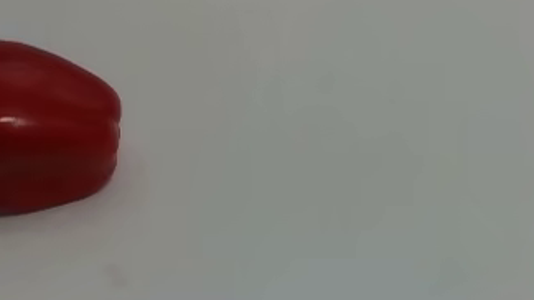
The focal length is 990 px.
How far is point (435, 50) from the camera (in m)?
0.584
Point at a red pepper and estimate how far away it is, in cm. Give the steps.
Location: (23, 140)
Endpoints: (4, 212), (19, 43)
Size in pixels = √((19 − 4)² + (212 − 43)²) = 170 px
Actual size ≈ 8.1 cm
Depth = focal length × actual size / size in pixels = 990 × 8.1 / 170 = 47.2 cm
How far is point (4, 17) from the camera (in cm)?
60.2
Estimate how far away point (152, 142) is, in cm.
53.3
